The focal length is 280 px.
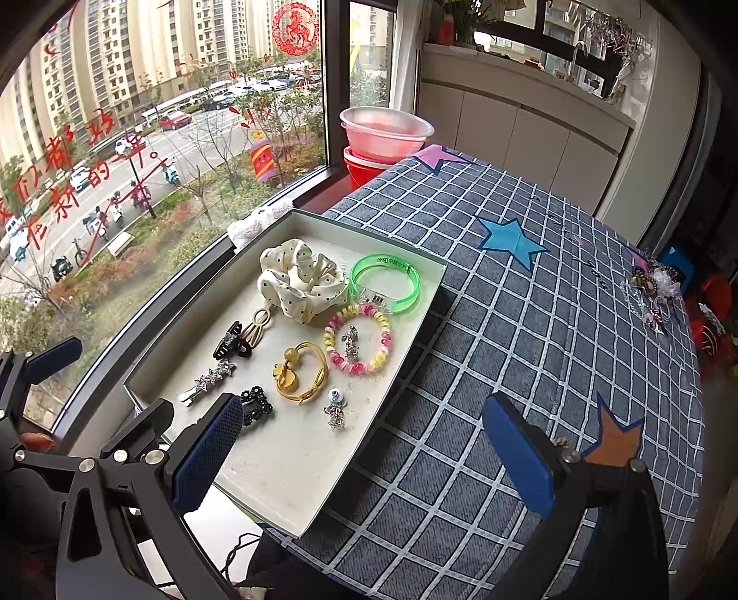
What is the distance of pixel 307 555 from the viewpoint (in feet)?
0.519

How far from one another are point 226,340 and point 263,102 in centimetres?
98.9

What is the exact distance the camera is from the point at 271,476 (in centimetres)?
19.5

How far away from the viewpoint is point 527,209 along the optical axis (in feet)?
1.473

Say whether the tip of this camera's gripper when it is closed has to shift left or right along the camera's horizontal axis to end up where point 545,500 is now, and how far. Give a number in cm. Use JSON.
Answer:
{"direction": "right", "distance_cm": 4.7}

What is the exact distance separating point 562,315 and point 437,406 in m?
0.216

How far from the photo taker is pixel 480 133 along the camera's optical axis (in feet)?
3.940

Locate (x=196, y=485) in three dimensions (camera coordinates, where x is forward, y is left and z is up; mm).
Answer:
(66, 51, -53)

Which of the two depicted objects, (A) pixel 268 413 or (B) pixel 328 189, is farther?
(B) pixel 328 189

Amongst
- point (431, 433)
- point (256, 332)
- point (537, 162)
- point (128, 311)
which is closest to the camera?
point (431, 433)

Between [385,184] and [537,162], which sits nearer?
[385,184]

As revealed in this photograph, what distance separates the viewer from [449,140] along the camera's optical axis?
133.0 centimetres

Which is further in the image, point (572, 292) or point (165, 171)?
point (165, 171)

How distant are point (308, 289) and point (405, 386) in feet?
0.441

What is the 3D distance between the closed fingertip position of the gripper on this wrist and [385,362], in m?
0.133

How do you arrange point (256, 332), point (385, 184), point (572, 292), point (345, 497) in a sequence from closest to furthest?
point (345, 497) → point (256, 332) → point (572, 292) → point (385, 184)

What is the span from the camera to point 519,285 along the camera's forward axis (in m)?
0.326

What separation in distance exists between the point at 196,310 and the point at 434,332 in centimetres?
25.0

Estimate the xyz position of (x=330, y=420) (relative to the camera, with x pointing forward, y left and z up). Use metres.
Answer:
(0.222, 0.025, -0.086)

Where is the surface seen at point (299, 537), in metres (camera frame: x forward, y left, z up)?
(0.141, 0.041, -0.146)

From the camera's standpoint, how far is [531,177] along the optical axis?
120.8 cm

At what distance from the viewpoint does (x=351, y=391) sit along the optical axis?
24.2cm

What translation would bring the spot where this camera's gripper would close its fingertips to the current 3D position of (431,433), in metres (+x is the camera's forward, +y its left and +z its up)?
(0.094, -0.059, -0.065)

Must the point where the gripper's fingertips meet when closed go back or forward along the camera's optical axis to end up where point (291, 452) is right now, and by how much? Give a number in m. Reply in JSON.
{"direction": "forward", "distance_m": 0.078}

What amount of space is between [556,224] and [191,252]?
107.4 centimetres

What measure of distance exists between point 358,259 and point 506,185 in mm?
417

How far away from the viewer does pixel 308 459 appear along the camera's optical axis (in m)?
0.206
